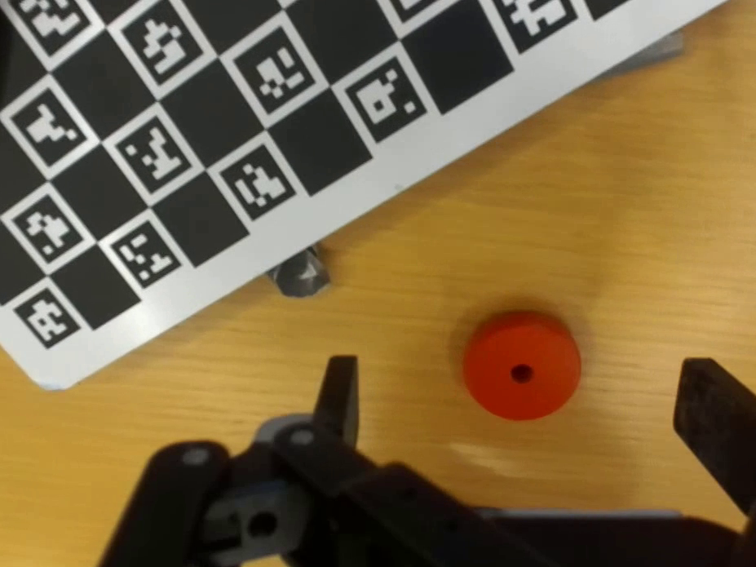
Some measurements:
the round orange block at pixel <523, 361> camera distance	7 in
